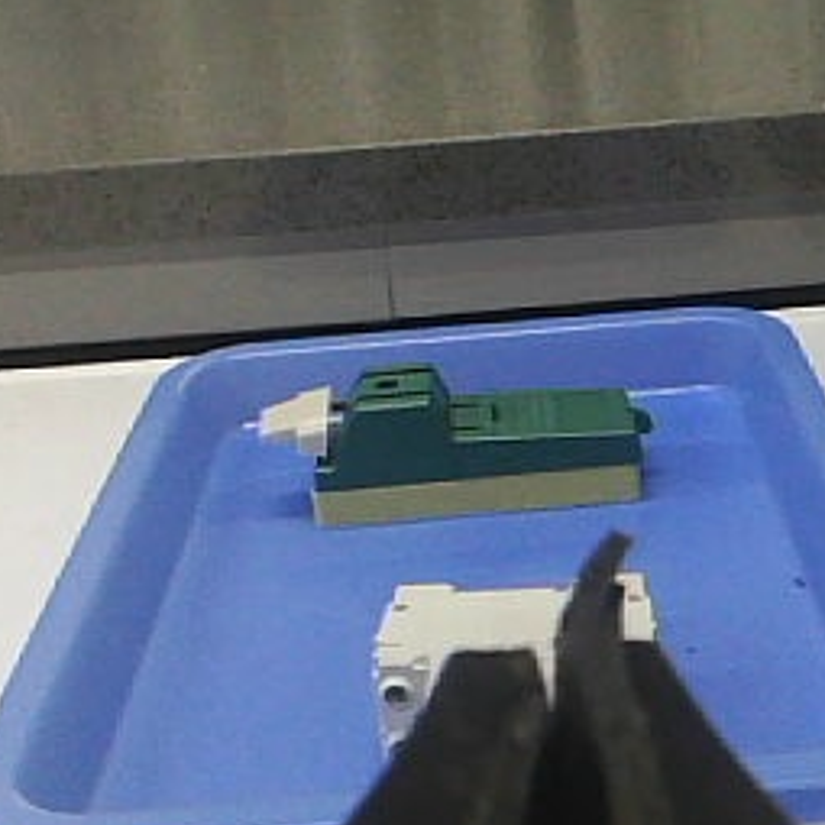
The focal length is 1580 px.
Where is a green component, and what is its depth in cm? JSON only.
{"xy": [535, 444], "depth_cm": 57.4}
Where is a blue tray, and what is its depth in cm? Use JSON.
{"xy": [182, 726], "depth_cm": 47.2}
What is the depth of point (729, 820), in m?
0.09
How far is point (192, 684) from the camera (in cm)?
49.2
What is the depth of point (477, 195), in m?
0.74
